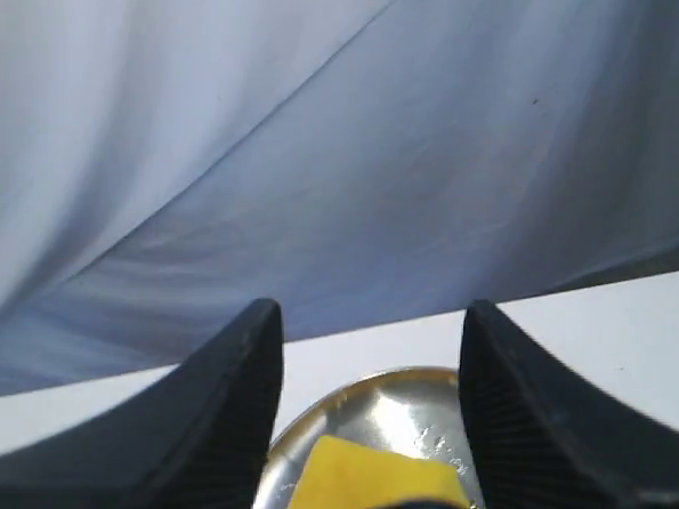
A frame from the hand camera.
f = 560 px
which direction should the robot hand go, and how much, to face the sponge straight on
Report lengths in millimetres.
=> 9 mm to the right; 209 mm down
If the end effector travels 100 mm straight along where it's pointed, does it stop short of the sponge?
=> Yes
